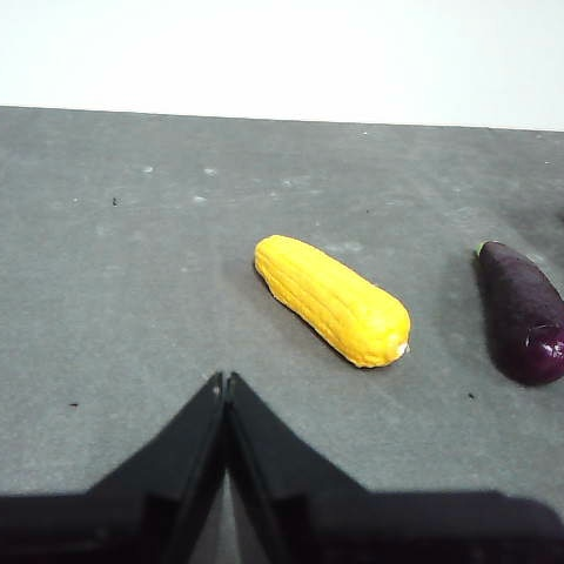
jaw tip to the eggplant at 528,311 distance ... 25.8 centimetres.
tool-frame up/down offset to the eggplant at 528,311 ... Down by 5.6 centimetres.
